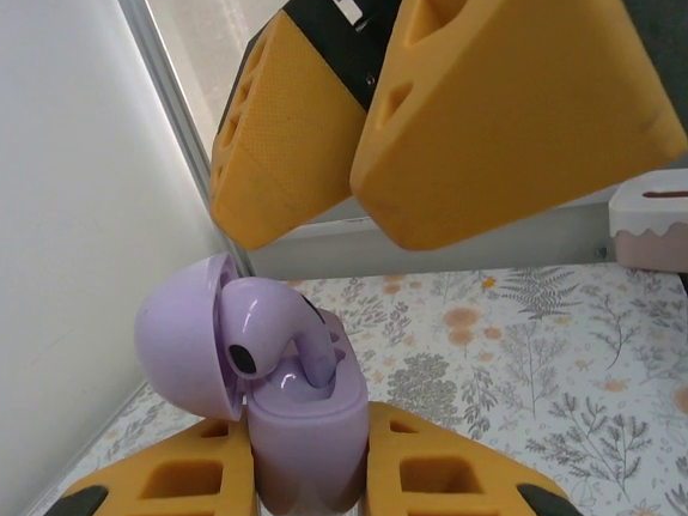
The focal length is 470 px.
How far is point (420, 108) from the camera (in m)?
0.059
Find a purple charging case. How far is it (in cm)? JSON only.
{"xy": [308, 430], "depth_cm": 7.0}
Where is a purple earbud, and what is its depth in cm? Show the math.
Location: (265, 316)
Opposite edges: (273, 370), (283, 284)
Span in the image = sqrt((283 - 273)^2 + (370 - 284)^2) = 87 px
True span ≈ 1.4 cm
Depth = focal length * true span / span in the image = 470 * 1.4 / 87 = 7.6 cm
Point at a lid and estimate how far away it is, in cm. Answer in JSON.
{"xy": [182, 358], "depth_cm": 7.2}
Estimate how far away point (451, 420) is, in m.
0.495
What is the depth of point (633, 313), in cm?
54.6
